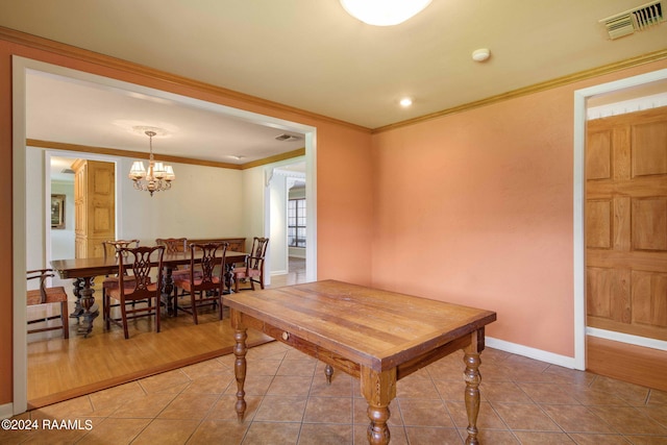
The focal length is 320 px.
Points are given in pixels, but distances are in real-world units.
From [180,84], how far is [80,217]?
521 centimetres

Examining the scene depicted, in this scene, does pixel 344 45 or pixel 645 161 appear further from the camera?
pixel 645 161

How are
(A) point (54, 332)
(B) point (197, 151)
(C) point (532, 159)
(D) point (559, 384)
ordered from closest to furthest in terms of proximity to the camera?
(D) point (559, 384) < (C) point (532, 159) < (A) point (54, 332) < (B) point (197, 151)

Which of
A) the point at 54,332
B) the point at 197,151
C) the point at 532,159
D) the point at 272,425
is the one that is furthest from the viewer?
the point at 197,151

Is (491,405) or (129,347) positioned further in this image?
(129,347)

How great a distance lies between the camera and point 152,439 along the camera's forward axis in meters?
1.77

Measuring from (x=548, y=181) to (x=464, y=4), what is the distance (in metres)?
1.70

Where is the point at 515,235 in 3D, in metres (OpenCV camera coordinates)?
(1.64, 0.11, 2.93)

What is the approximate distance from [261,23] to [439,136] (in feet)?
7.29

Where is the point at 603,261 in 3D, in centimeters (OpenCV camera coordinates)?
(279, 40, 334)

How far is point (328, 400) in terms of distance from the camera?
2166 millimetres

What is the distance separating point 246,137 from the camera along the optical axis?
15.1 feet

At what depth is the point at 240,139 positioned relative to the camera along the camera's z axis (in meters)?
4.71

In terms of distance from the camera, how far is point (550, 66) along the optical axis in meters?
2.45

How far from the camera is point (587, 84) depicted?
2.55 meters

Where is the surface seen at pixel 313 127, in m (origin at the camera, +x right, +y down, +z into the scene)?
(-0.22, -1.04, 3.55)

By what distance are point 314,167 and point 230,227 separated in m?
3.81

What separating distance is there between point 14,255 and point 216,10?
1.91 m

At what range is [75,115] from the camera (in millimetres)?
3691

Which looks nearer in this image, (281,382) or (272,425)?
(272,425)

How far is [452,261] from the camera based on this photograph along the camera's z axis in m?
3.37

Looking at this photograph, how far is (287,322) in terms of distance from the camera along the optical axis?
58.7 inches

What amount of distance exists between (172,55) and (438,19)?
70.6 inches
